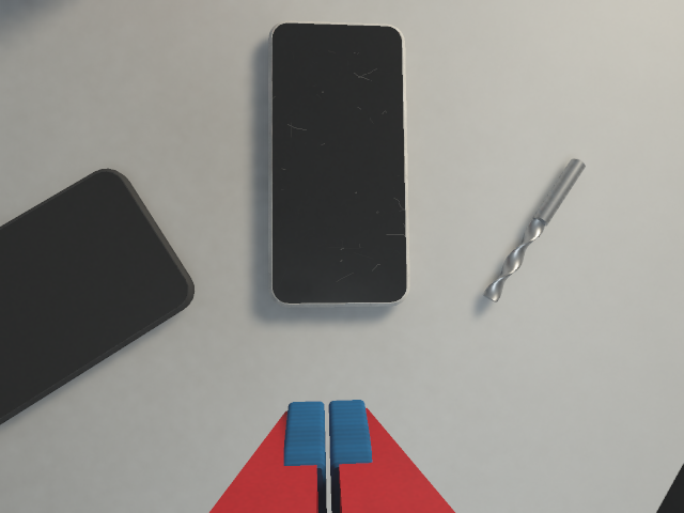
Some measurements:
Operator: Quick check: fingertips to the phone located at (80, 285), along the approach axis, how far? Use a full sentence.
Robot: Moving straight along its axis, the tool tip reaches the level of the phone located at (80, 285) after 15cm.
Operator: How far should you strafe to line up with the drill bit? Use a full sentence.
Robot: Compared with the fingertips, the drill bit sits off to the side by 11cm right.
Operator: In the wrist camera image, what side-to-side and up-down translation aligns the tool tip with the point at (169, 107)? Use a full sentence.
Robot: Getting the TCP in line with the point at (169, 107) takes 8cm left and 7cm up.
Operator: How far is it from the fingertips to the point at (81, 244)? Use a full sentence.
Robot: Distance from the claw tips to the point at (81, 244) is estimated at 19cm.
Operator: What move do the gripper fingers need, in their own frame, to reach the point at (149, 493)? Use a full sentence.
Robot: For the jaws to reach the point at (149, 493), they need to travel 8cm left, 11cm down and 13cm forward.
